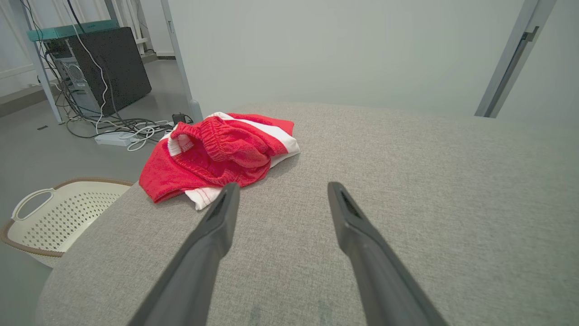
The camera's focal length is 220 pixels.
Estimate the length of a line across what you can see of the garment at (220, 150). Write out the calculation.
Actual size ≈ 17.4 cm
Edge pixels: (143, 189), (281, 120)
Apparent size = √((281 - 143)² + (189 - 120)²) = 154 px
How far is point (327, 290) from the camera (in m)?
0.164
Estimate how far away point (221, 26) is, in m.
0.679
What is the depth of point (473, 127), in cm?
34.6
